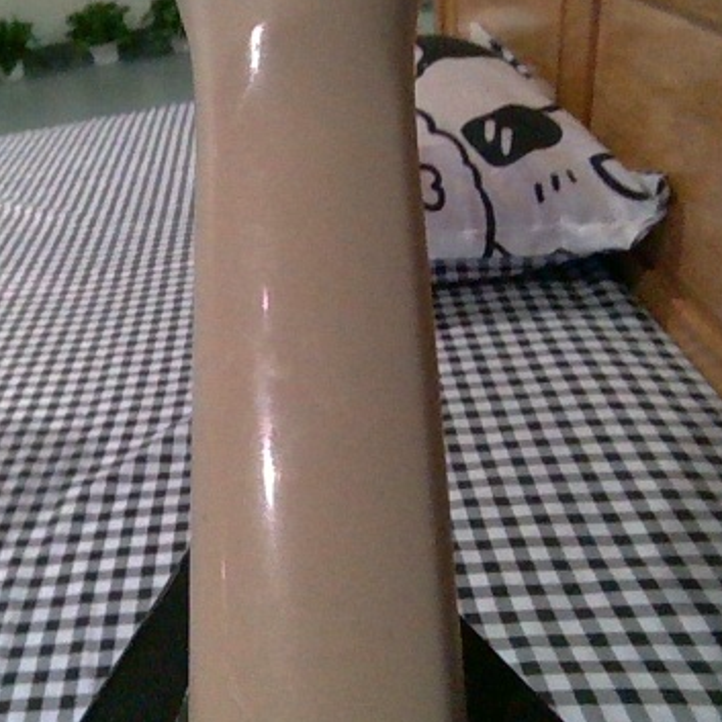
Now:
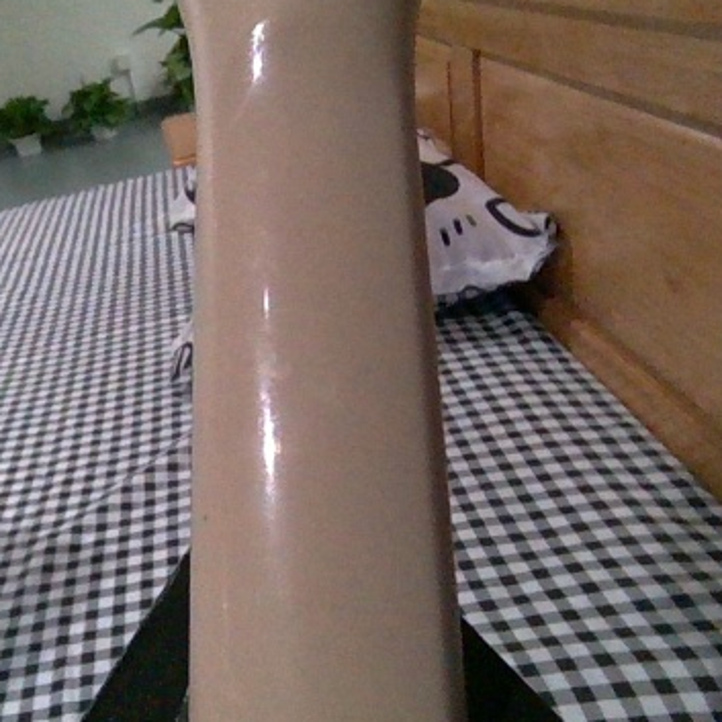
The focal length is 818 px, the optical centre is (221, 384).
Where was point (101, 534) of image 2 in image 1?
[137, 484]
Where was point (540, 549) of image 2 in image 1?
[610, 556]
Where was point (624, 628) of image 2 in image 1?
[697, 661]
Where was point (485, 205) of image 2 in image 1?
[590, 160]
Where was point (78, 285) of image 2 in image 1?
[140, 210]
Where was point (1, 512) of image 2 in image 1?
[37, 451]
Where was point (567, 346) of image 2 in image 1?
[664, 326]
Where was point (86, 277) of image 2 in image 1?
[149, 202]
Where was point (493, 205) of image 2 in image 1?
[599, 161]
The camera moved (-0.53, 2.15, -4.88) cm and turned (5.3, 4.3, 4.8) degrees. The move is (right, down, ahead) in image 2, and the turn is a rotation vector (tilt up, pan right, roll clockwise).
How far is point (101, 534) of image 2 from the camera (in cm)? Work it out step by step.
In image 1: (137, 484)
Lens distortion: small
Corrected for the turn = (137, 484) rotated by (-5.3, -4.3, -4.8) degrees = (85, 573)
Disparity in y = 573 − 534 = 39 px
Pixels from centre = 573 − 384 = 189 px
Depth = (focal length × move down − pixels from centre × move ahead) / disparity = (818 × 2.15 − 189 × (-4.88)) / 39 = (1758.7 − (-922.32)) / 39 = 2681.02 / 39 = 68.7 cm
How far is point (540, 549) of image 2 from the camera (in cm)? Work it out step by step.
In image 1: (610, 556)
Lens distortion: small
Corrected for the turn = (610, 556) rotated by (-5.3, -4.3, -4.8) degrees = (561, 599)
Disparity in y = 599 − 549 = 50 px
Pixels from centre = 599 − 384 = 215 px
Depth = (focal length × move down − pixels from centre × move ahead) / disparity = (818 × 2.15 − 215 × (-4.88)) / 50 = (1758.7 − (-1049.2)) / 50 = 2807.9 / 50 = 56.2 cm
